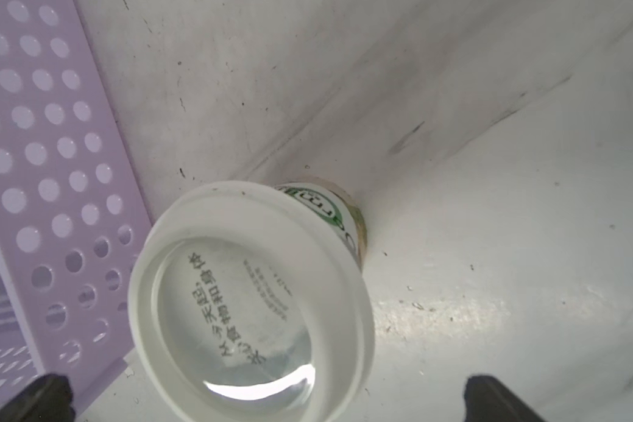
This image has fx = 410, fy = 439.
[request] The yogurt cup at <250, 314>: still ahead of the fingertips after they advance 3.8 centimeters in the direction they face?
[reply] No.
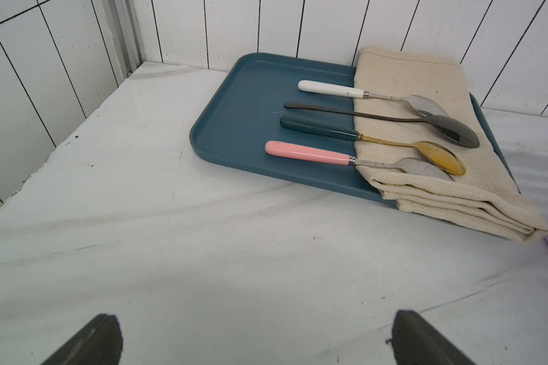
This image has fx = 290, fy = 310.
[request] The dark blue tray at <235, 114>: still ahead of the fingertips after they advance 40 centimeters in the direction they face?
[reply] No.
